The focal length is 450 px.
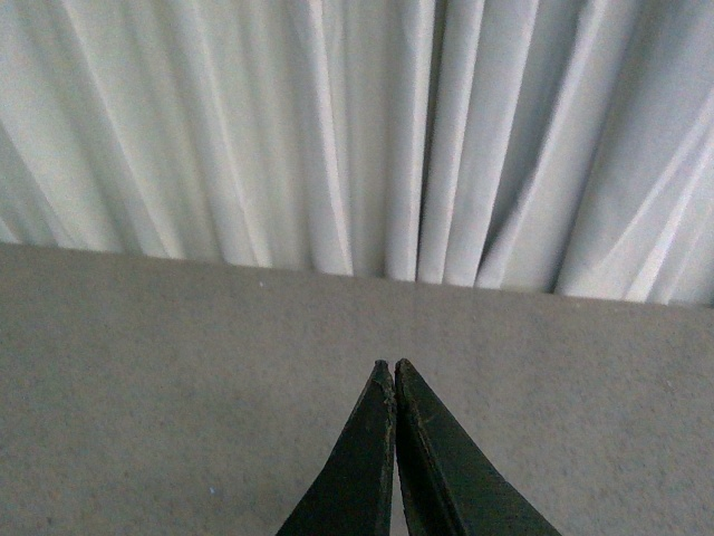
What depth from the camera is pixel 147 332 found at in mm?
524

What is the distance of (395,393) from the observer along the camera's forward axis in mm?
86

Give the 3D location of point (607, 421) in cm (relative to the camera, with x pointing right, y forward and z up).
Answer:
(22.9, 40.3, -13.5)

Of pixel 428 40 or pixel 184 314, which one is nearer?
pixel 428 40

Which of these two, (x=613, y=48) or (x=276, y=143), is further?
(x=276, y=143)

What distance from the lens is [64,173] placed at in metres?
0.62

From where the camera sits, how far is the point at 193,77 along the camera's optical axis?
0.49 metres

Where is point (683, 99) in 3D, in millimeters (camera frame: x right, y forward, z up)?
(286, 386, 152)

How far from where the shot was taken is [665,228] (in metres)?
0.47

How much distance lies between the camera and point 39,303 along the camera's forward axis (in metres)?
0.57

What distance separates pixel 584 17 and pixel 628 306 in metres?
0.34

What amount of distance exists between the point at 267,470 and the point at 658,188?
45.7 centimetres

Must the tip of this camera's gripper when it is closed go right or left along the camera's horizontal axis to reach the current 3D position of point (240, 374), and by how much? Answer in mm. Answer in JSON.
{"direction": "left", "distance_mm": 130}

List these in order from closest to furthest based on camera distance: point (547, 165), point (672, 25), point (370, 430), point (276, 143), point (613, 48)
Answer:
point (370, 430) → point (672, 25) → point (613, 48) → point (547, 165) → point (276, 143)

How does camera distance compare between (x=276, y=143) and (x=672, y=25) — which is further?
(x=276, y=143)

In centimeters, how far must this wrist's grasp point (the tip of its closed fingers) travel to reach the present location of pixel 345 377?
36.7

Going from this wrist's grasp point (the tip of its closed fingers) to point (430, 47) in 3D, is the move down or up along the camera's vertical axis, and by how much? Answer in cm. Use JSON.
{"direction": "up", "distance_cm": 23.9}

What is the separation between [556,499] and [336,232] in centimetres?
37.0

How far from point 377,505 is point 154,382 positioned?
45.6cm

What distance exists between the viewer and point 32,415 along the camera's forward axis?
0.42 m

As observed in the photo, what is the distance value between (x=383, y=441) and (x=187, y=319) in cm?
51.4

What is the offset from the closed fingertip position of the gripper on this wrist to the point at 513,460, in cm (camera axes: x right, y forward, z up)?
(12.4, 27.3, -13.6)

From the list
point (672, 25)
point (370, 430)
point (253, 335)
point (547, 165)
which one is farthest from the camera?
point (253, 335)

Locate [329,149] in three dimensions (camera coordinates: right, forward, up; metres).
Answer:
(-0.031, 0.500, 0.140)

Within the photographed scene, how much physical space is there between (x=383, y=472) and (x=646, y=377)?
18.95 inches

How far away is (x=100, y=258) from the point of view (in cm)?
66.6

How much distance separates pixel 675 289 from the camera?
0.54 metres
